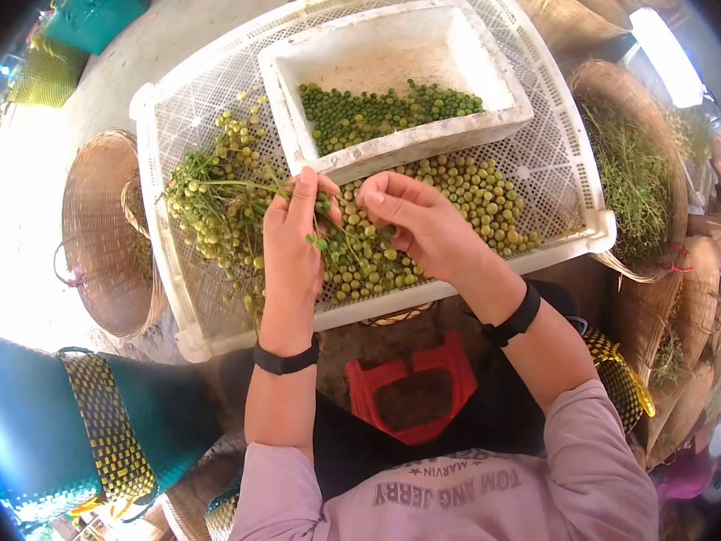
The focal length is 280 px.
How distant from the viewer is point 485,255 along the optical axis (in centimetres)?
23.4

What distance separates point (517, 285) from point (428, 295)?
0.487 ft

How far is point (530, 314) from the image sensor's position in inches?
9.26

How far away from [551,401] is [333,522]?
0.281 metres

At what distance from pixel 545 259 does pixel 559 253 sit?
0.035 meters

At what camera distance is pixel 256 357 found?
0.866 feet

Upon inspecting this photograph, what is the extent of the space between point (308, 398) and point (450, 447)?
1.146 ft

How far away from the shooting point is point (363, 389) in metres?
0.782

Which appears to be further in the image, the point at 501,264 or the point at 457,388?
the point at 457,388

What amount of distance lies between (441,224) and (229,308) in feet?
1.327

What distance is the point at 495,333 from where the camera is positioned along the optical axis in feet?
0.888

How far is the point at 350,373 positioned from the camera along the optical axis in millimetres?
922

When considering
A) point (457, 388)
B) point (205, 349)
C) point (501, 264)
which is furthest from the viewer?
point (457, 388)

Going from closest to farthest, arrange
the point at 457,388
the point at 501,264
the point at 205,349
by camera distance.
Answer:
the point at 501,264
the point at 205,349
the point at 457,388

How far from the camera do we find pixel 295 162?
305mm

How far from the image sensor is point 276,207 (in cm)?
23.9

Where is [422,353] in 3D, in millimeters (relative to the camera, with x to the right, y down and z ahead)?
(187, 249, 791)

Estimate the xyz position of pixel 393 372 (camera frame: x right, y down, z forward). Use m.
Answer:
(0.102, 0.316, 0.819)

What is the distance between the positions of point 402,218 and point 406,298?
0.174 meters

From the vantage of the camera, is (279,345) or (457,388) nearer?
(279,345)

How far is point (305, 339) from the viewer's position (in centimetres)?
26.9

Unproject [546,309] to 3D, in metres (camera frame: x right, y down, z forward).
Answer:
(0.196, 0.039, 0.242)
